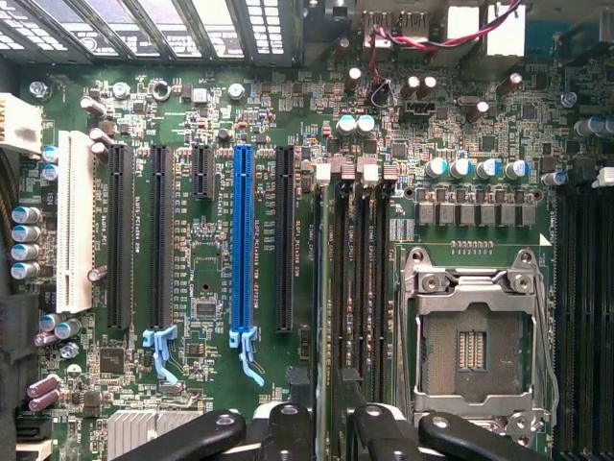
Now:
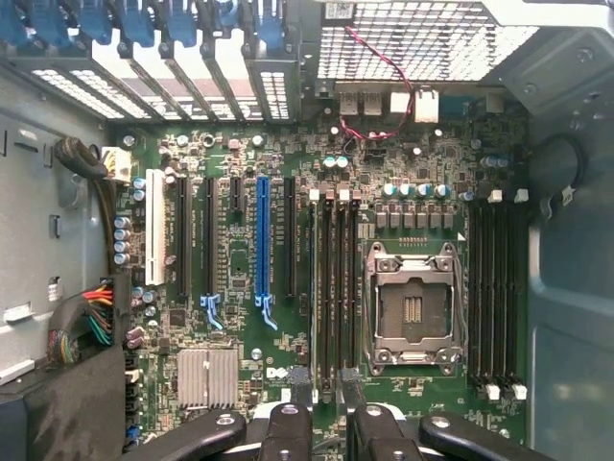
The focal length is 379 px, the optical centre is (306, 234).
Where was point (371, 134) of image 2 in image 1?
[412, 81]
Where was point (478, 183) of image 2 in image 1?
[571, 159]
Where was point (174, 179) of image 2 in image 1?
[104, 147]
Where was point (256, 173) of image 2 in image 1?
[234, 141]
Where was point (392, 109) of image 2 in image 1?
[451, 35]
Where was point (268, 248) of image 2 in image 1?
[250, 255]
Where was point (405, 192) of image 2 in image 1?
[463, 171]
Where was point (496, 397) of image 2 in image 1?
out of view
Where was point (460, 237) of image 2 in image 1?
[543, 241]
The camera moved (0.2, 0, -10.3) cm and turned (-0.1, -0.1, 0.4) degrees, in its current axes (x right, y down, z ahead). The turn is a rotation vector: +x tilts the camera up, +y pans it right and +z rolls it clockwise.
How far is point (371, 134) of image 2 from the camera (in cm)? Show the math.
Same point in image 1: (412, 81)
Lens distortion: small
Corrected for the turn = (412, 81) rotated by (0.1, 0.1, -0.4) degrees = (412, 79)
Parallax in y = 79 - 134 = -55 px
Pixels from centre = 79 - 234 = -155 px
Depth = (focal length · move down - pixels from centre · move ahead) / parallax = (379 · 0 - (-155) · (-10.3)) / (-55) = (0 - 1596.5) / (-55) = -1596.5 / (-55) = 29.0 cm
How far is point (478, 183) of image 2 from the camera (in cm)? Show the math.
Same point in image 1: (571, 159)
Lens distortion: small
Corrected for the turn = (571, 159) rotated by (0.1, 0.1, -0.4) degrees = (572, 156)
Parallax in x = 572 - 478 = 94 px
Pixels from centre = 572 - 306 = 266 px
Depth = (focal length · move right - pixels from centre · move ahead) / parallax = (379 · 0.2 - 266 · (-10.3)) / 94 = (75.8 - (-2739.8)) / 94 = 2815.6 / 94 = 30.0 cm
